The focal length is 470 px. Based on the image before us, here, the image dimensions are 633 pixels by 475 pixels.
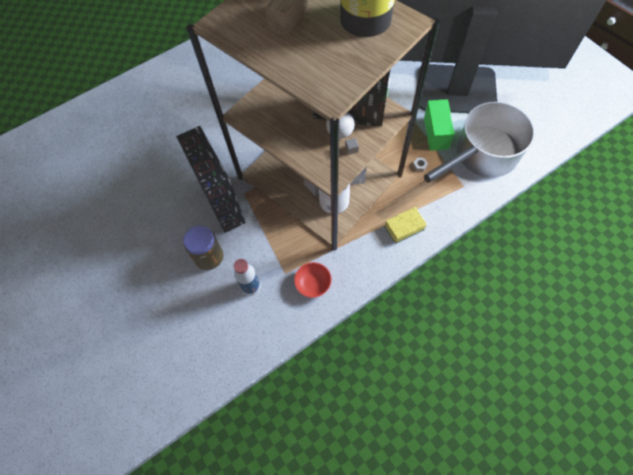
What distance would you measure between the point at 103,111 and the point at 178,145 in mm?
265

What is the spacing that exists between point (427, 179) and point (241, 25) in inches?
20.99

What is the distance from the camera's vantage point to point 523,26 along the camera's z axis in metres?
1.140

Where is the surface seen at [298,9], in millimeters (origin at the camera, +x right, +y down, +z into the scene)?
(-30, -383, 795)

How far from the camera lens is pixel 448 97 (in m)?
1.332

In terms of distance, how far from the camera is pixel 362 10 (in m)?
0.747

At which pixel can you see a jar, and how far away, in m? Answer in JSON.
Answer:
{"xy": [203, 248], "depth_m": 1.054}

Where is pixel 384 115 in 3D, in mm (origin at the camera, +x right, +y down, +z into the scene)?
(147, -261, 1018)

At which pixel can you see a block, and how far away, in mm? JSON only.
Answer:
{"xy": [351, 146], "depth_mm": 961}

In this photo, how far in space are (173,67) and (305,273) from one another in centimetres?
78.2

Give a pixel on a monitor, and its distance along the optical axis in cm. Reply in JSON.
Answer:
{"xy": [495, 43], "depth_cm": 119.1}

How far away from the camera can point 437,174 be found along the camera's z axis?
110.2 cm

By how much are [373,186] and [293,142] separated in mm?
304

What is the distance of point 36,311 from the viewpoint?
3.668ft

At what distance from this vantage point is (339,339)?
5.980 feet

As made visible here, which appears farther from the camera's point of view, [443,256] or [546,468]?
[443,256]

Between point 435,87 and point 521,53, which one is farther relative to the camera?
point 435,87

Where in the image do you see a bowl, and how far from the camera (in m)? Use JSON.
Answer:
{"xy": [312, 279], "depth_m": 1.124}

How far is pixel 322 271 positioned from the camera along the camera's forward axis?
1.124 m

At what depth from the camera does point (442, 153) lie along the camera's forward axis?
126.7 centimetres

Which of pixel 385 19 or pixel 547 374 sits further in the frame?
pixel 547 374
